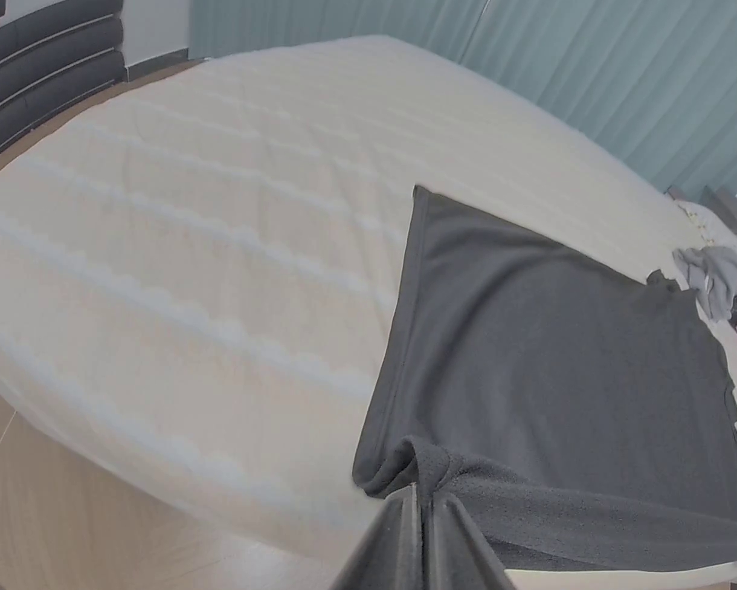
<question>Could you estimate how far point (293,376) is from the camera? Roughly is fine.</question>
<answer>About 7 inches</answer>
<question>Point (258,173) closer than 20 inches to the lens?</question>
<answer>Yes</answer>
<question>Estimate the true distance between point (536,382) and point (443,352). Roughly is fine.</question>
<answer>About 3 inches</answer>
<question>For my depth test, please say which of point (429,207) and point (516,168) is the farther object.</question>
<answer>Point (516,168)</answer>
<question>dist point (258,173) to point (710,332)? Roughly is fine.</question>
<answer>About 30 inches</answer>
<question>What distance is point (710,332) from the camera at? Roughly is fine.</question>
<answer>About 15 inches</answer>
<question>Find the distance between point (536,382) and the camera. Roughly is fine.</question>
<answer>About 9 inches</answer>
